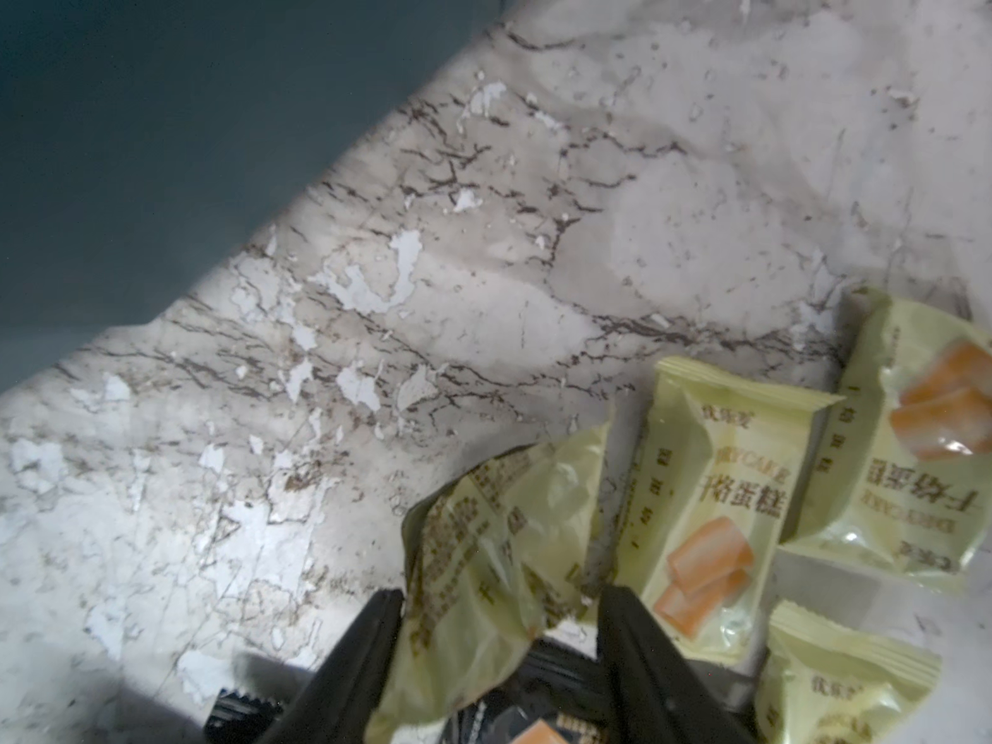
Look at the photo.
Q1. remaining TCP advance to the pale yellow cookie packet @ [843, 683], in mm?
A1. Something like 13 millimetres.

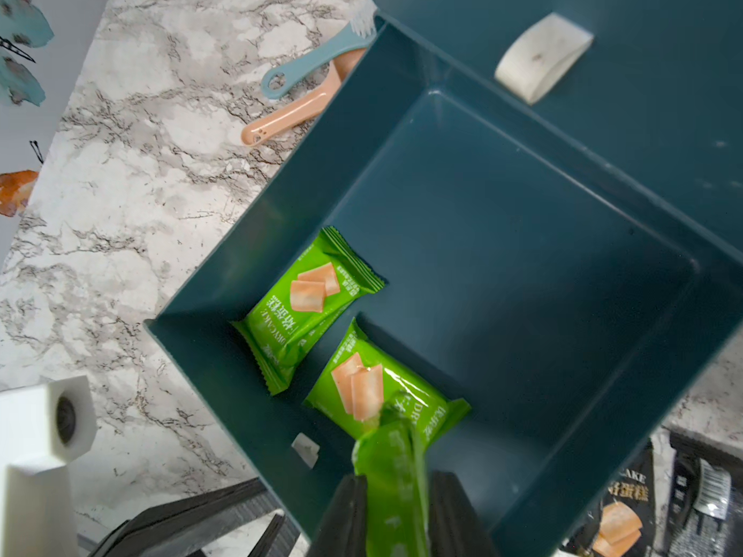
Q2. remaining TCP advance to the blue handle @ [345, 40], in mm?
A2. Something like 315 millimetres.

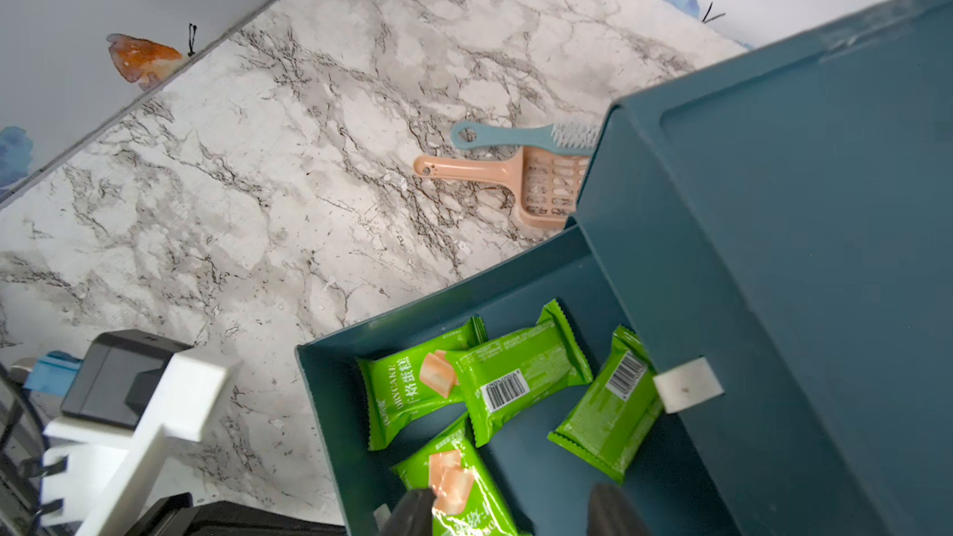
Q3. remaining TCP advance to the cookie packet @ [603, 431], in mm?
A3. Something like 103 millimetres.

